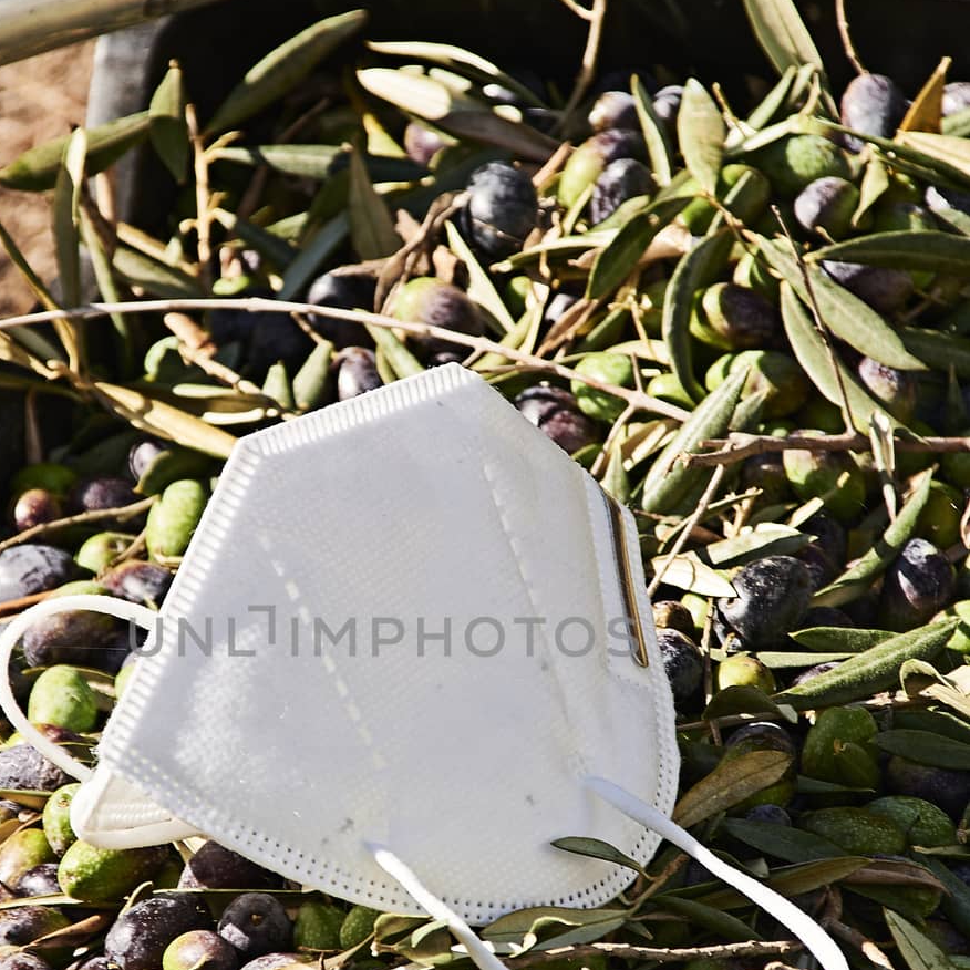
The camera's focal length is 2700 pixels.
Query: What gripper opening do I need for the olive leaf near column 455, row 111, in cm?
Result: About 1.2 cm
Query: narrower than 4.4 cm, the white face mask near column 405, row 678? Answer yes or no.
Result: No
Query: How far does the olive leaf near column 455, row 111 extend at its longest, in cm?
Result: About 6.0 cm
Query: Estimate the camera's range to the olive near column 4, row 928. (Unit: cm)
Result: About 59.6 cm
Query: What depth would a depth sensor at the camera report for the olive leaf near column 455, row 111, in cm?
Result: About 77.4 cm
